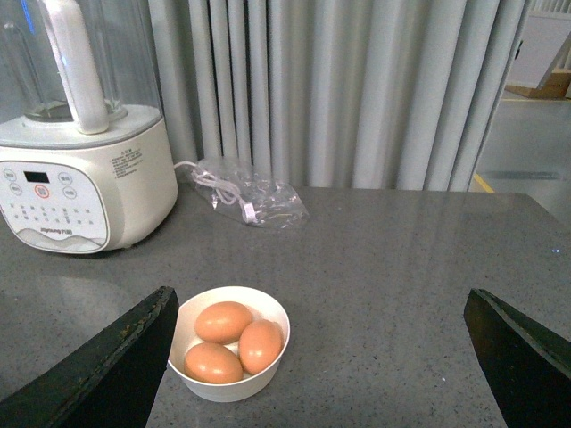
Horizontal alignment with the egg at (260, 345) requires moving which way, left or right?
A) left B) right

A)

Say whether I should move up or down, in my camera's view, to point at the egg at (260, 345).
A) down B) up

A)

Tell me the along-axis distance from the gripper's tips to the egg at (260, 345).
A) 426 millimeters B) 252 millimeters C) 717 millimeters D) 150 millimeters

D)

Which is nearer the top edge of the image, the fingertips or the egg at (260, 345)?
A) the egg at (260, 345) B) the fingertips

B)

